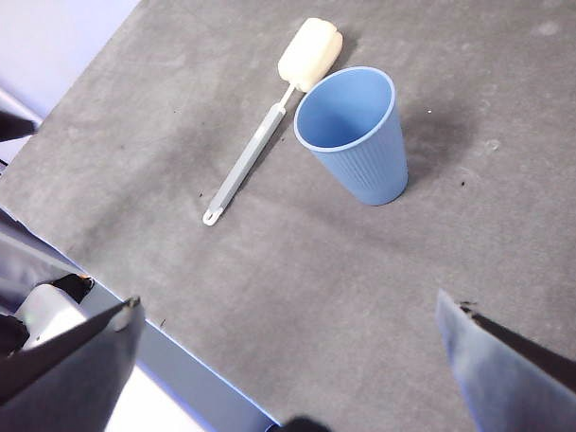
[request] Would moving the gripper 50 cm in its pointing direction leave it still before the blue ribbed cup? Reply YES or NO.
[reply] NO
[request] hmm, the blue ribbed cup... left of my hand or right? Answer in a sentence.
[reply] To line up with the blue ribbed cup, the gripper must shift right.
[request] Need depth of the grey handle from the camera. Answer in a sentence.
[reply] The grey handle lies at roughly 49.4 cm from the camera.
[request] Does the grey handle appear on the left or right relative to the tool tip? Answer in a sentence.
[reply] With respect to the fingers, the grey handle is located on the left.
